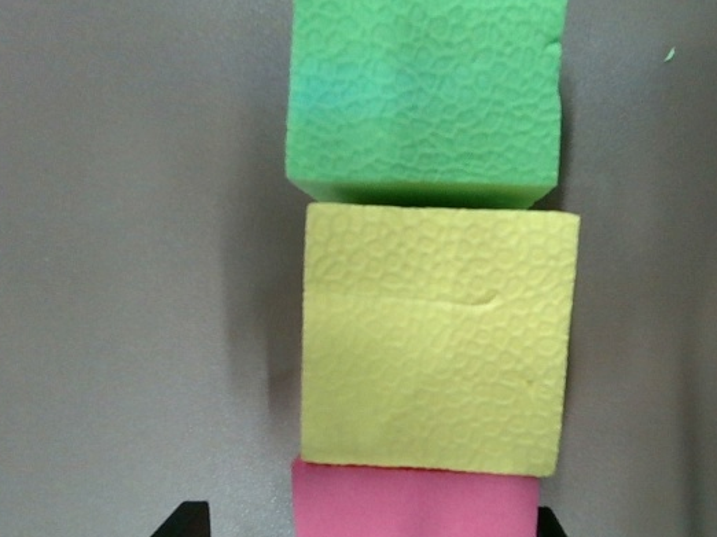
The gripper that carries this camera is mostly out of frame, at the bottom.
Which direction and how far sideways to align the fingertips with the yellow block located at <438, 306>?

1.9 centimetres to the right

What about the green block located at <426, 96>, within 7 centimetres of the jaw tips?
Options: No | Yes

No

